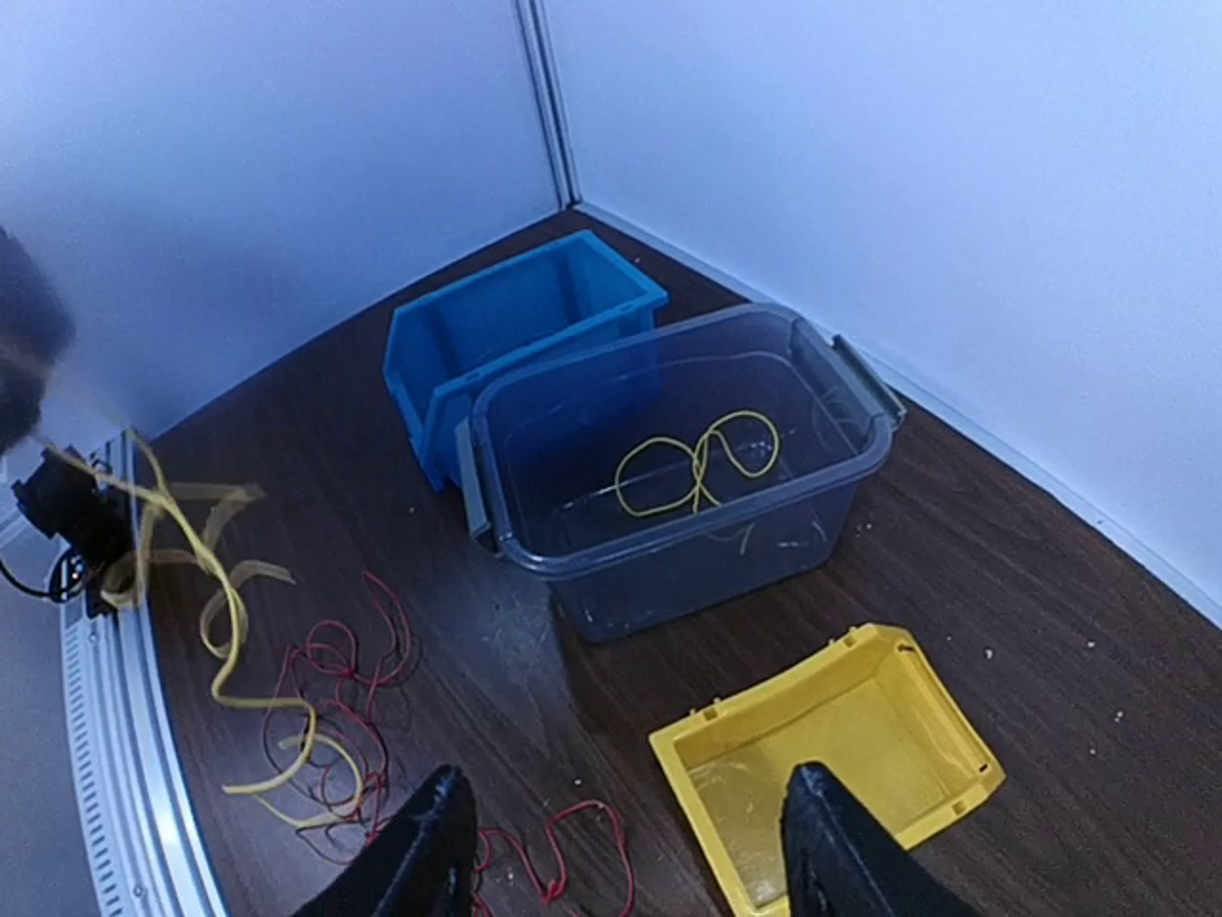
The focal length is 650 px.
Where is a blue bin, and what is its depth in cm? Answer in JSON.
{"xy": [566, 297], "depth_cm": 64.3}
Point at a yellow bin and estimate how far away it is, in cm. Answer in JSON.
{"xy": [863, 707], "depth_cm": 38.0}
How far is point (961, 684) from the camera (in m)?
0.378
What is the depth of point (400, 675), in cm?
44.2
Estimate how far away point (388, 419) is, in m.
0.637
